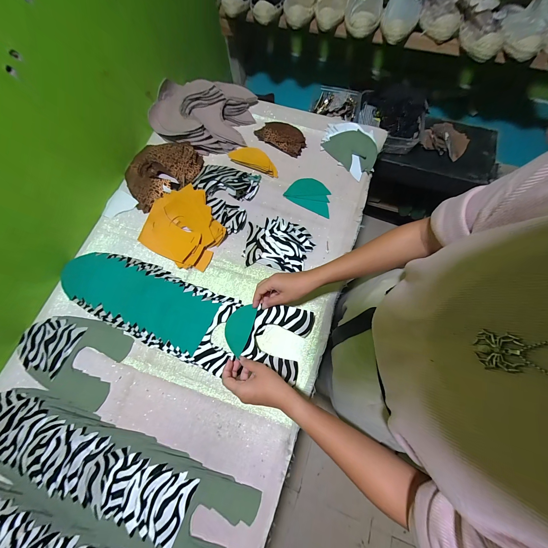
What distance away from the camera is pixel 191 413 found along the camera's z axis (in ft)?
1.479

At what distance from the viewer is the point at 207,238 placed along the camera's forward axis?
0.537m

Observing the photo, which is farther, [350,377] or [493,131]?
[493,131]

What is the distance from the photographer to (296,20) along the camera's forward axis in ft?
1.870

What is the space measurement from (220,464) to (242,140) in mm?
747

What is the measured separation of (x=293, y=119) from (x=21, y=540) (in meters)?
1.038

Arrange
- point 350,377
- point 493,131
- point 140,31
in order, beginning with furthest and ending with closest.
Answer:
point 493,131 → point 140,31 → point 350,377

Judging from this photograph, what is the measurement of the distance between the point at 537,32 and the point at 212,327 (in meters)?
0.934

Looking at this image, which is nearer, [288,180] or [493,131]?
[288,180]

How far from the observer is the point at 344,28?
1.902 ft

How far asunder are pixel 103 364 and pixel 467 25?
111.8cm

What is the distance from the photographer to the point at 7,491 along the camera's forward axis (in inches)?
16.47

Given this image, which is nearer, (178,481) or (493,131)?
(178,481)

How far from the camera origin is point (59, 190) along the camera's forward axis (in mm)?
519

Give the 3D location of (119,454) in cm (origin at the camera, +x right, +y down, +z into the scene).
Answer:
(-28.9, 33.6, 42.9)

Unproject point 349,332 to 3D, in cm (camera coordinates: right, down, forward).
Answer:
(12.4, 9.6, 37.7)

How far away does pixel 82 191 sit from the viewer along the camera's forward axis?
550 millimetres

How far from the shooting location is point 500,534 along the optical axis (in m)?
0.152

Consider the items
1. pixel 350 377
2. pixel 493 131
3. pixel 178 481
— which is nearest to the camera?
pixel 350 377

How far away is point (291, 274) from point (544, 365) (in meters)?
0.322

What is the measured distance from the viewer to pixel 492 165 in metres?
0.738

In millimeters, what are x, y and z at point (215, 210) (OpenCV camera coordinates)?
(-138, -152, 548)

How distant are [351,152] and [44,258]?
0.778 meters
